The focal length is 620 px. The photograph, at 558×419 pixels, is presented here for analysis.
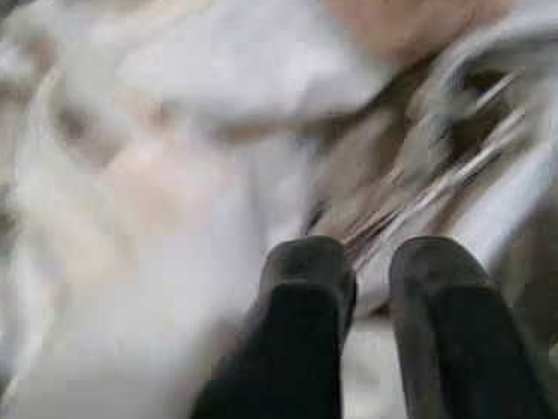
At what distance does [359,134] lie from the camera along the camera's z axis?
0.29m

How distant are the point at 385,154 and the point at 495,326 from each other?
22.2cm

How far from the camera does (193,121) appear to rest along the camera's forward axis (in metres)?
0.24

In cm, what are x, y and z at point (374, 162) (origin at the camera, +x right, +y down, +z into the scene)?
(4.5, -2.2, 28.6)

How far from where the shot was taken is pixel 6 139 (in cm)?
29.2

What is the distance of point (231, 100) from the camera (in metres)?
0.25

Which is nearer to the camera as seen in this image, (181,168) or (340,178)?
(181,168)

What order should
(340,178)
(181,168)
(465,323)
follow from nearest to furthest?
(465,323) < (181,168) < (340,178)

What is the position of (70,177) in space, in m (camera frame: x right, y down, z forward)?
(-0.076, -0.012, 0.226)

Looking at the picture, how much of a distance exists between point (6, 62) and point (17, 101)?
0.071 feet

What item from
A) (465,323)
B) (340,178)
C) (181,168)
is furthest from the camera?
(340,178)

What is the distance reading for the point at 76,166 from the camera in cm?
22.9

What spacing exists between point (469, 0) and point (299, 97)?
0.10m

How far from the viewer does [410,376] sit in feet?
0.26

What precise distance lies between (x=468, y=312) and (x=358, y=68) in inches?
8.61

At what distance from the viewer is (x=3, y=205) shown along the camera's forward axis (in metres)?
0.29

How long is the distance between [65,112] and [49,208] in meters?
0.04

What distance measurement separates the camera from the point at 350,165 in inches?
11.30

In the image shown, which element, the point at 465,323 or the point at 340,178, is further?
the point at 340,178

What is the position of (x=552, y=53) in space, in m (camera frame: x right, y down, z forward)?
(0.123, -0.070, 0.267)

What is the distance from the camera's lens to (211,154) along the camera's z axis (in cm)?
22.5
